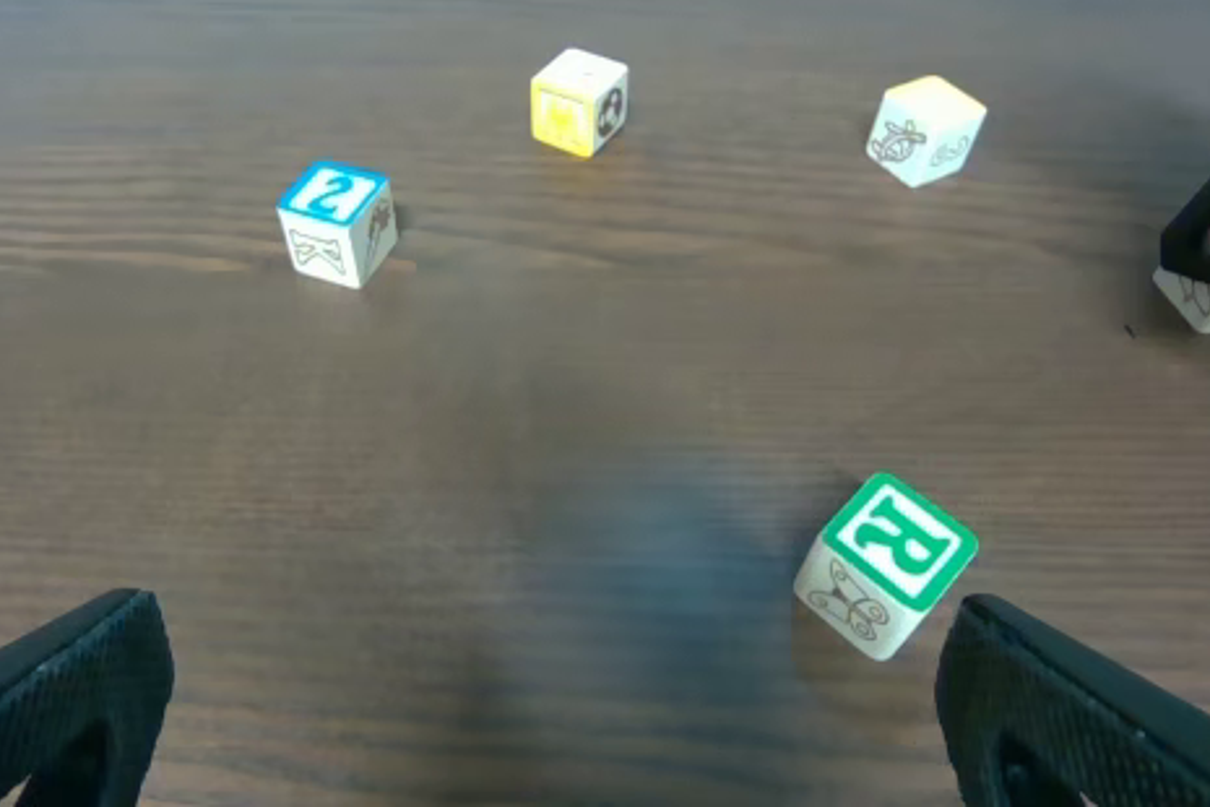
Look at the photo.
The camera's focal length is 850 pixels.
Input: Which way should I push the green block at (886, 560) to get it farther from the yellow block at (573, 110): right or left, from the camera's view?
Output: right
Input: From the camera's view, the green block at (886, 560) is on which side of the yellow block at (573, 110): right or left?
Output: right
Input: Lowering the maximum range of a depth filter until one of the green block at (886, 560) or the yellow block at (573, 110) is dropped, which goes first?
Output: the yellow block
